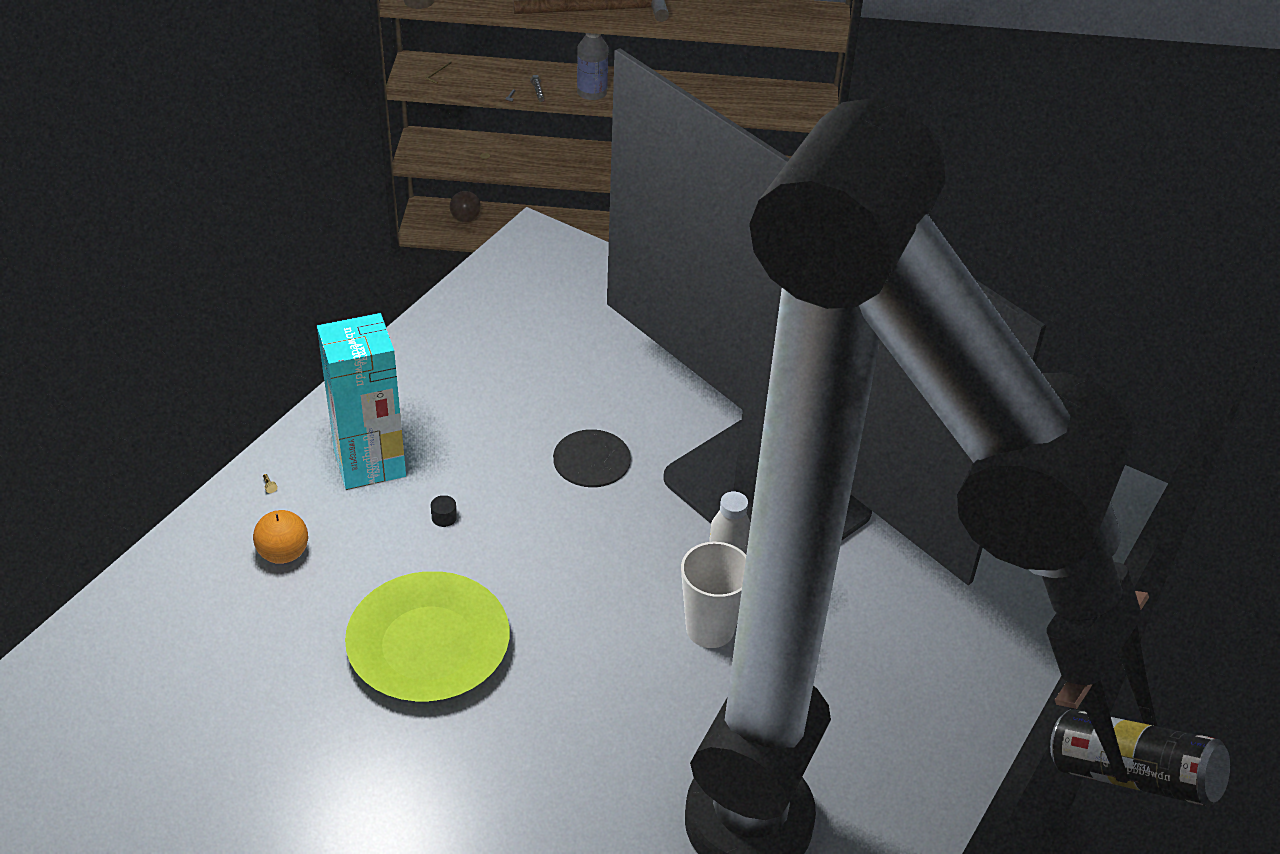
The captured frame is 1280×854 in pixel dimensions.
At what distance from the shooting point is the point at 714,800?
1.61 metres

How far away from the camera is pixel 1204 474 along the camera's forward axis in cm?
186.9

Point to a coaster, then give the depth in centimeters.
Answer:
(591, 458), 199.9 centimeters

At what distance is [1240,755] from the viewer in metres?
2.58

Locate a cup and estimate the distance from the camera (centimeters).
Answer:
[712,577], 180.6 centimeters

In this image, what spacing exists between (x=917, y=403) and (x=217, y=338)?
1897 millimetres

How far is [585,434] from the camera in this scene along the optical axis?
2028 mm

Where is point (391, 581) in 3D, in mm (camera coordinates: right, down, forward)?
(-281, 175, 1829)

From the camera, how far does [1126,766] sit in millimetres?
1291

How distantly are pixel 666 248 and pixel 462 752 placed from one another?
621 mm

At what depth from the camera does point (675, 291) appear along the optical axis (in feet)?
6.27

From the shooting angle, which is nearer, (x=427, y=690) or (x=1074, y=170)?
(x=427, y=690)

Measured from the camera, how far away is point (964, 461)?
1.65 m

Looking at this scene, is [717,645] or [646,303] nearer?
[717,645]

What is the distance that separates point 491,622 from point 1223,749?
0.82m

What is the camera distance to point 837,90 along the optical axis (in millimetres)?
3225

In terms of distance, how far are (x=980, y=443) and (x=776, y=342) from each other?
0.16 metres

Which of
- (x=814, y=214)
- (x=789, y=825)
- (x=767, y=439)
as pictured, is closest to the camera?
(x=814, y=214)

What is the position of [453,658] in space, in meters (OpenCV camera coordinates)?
(-0.205, 0.255, 1.775)
